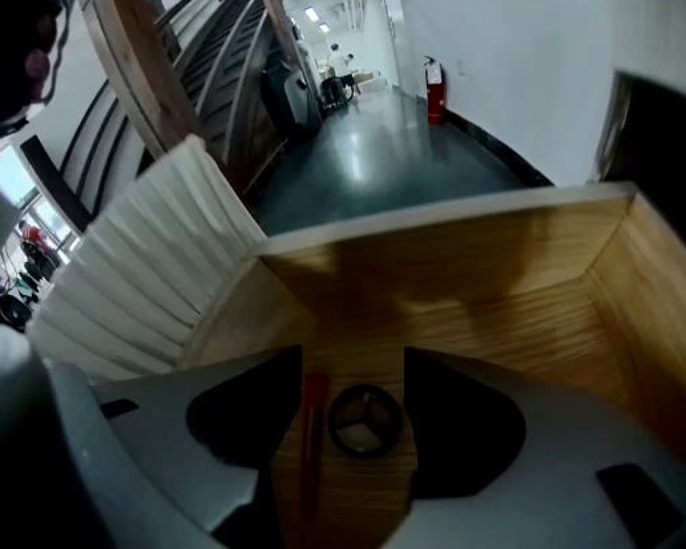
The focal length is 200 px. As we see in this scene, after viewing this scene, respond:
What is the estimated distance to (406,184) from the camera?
2.651 feet

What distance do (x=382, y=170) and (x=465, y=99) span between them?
725mm

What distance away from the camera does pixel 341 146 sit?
4.276 ft

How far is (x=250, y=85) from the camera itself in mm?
996

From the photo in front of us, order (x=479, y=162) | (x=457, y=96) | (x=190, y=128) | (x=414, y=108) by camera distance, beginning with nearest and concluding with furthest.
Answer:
(x=190, y=128) → (x=479, y=162) → (x=457, y=96) → (x=414, y=108)

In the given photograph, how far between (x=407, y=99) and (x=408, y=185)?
2186mm

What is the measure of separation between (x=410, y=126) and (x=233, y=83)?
4.403ft

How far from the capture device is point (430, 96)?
3.336 ft

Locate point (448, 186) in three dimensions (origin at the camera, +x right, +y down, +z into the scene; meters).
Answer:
(0.438, -0.357, 0.718)

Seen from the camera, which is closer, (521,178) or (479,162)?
(521,178)

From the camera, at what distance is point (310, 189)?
100.8 centimetres

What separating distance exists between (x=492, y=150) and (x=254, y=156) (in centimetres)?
136.4

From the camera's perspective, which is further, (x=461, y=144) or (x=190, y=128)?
(x=461, y=144)

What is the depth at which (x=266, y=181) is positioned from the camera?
118.7 cm

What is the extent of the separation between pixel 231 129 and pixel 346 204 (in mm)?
814

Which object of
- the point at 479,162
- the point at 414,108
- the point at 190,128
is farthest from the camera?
the point at 414,108

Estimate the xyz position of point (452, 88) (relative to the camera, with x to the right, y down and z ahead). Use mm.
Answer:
(726, -1219, 890)

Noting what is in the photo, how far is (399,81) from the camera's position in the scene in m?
2.25

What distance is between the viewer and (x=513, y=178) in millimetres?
624

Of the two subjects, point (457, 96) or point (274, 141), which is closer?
point (457, 96)

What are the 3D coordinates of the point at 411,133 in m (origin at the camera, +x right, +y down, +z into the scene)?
(0.476, -0.976, 1.152)

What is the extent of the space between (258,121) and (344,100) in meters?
2.41

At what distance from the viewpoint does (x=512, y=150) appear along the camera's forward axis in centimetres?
58.9
